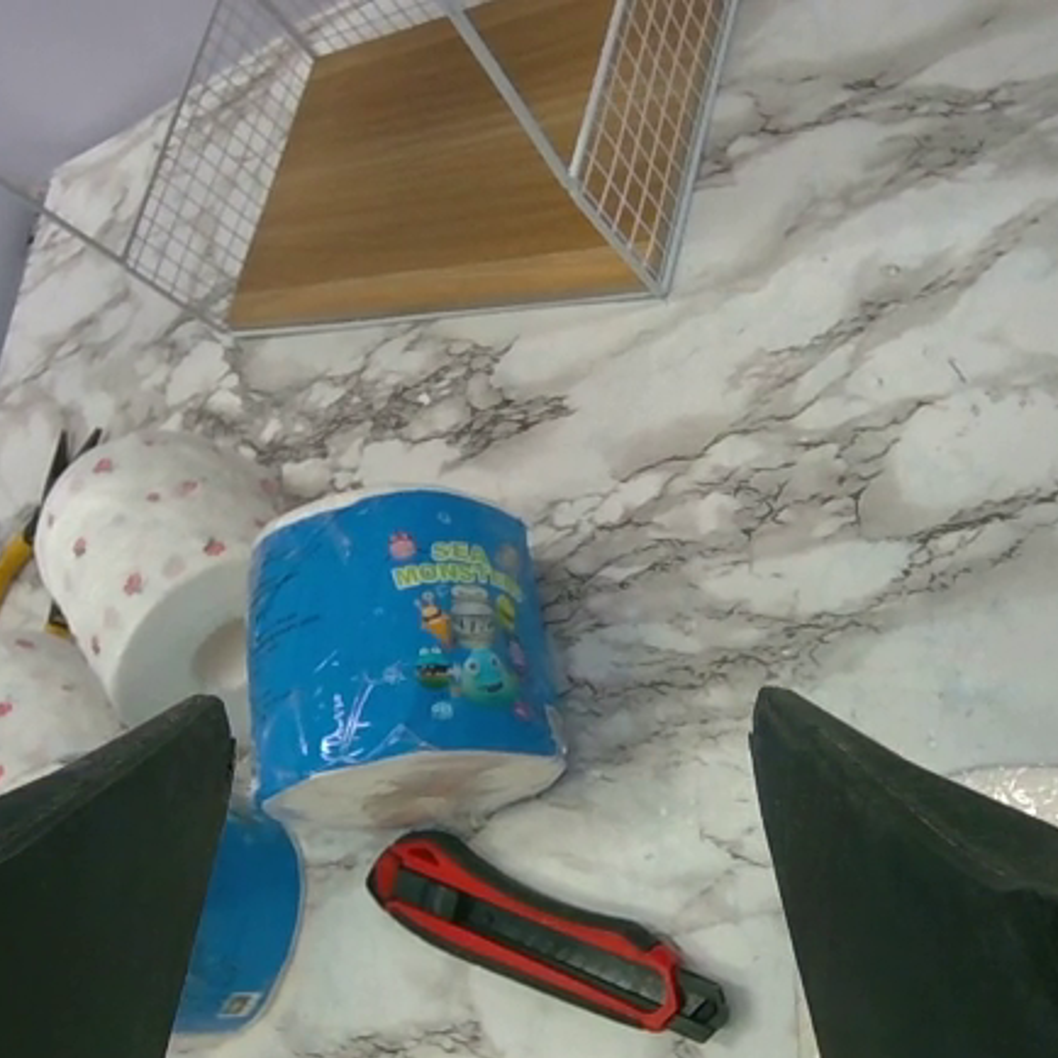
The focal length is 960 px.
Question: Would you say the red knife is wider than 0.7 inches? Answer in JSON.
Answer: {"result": true}

